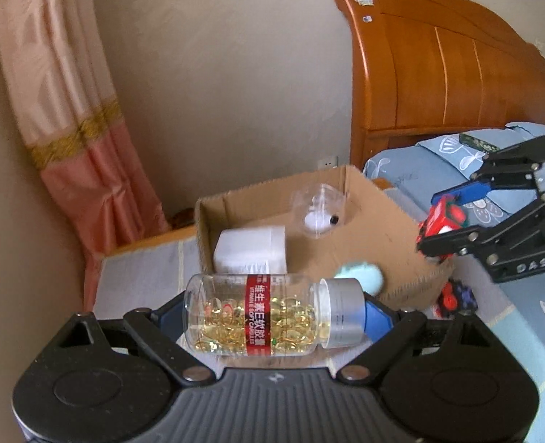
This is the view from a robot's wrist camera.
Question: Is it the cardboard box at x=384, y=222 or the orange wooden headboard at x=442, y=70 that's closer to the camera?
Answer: The cardboard box

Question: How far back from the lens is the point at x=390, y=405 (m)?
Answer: 0.045 m

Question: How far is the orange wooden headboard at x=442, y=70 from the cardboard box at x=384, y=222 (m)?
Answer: 0.799 m

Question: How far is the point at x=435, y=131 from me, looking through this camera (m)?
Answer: 0.816 m

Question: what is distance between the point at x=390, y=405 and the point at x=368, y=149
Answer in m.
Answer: 0.878 m

